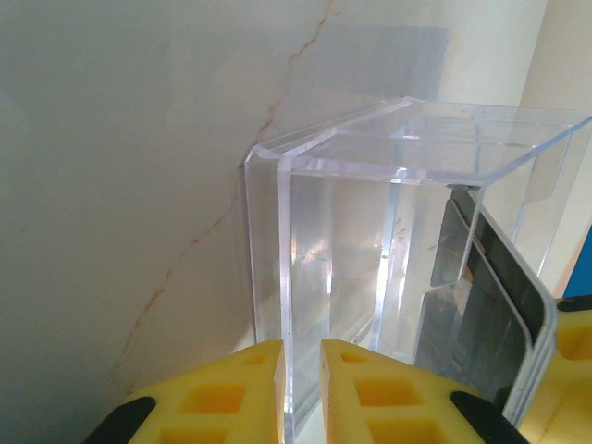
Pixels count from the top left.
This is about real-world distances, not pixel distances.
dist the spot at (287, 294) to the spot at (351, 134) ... 48mm
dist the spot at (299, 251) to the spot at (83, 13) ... 70mm
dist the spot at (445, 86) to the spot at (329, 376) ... 168mm
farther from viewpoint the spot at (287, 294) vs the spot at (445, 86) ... the spot at (445, 86)
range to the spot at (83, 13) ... 47mm
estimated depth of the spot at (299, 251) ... 101mm
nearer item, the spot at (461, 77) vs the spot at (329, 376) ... the spot at (329, 376)
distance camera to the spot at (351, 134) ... 102mm
